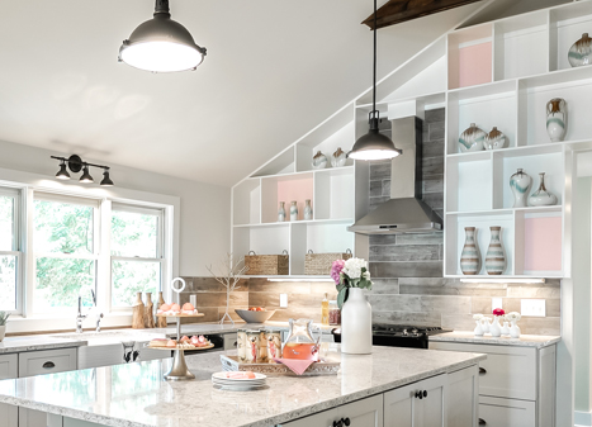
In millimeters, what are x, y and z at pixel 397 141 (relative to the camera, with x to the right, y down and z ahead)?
(890, -635, 6024)

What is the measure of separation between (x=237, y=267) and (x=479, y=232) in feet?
8.15

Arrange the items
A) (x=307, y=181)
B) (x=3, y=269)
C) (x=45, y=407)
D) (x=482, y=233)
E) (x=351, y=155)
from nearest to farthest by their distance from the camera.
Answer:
(x=45, y=407) < (x=351, y=155) < (x=3, y=269) < (x=482, y=233) < (x=307, y=181)

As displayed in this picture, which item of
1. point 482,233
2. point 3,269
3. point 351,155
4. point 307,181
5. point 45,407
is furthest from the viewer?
point 307,181

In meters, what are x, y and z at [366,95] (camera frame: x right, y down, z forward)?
(0.63, -1.08, 6.21)

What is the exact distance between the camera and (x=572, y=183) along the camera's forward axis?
522cm

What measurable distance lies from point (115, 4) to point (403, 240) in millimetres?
3337

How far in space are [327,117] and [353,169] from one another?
1.81 ft

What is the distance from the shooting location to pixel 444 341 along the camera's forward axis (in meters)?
5.12

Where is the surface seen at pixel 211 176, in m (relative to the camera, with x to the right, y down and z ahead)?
(-0.86, -0.36, 6.47)

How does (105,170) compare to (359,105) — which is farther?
(359,105)

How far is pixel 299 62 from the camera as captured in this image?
5.26 meters

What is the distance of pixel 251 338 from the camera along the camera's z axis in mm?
2855

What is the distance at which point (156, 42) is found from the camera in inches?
84.4

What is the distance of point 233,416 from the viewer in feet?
6.36

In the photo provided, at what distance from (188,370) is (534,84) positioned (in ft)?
13.1

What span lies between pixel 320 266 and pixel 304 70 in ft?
6.37

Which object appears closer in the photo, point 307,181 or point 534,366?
point 534,366

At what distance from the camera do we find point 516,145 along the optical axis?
5470 mm

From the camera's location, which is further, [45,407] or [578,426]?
[578,426]

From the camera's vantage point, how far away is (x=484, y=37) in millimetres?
5667

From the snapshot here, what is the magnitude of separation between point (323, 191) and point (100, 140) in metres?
2.34

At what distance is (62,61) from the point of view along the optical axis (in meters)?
4.07
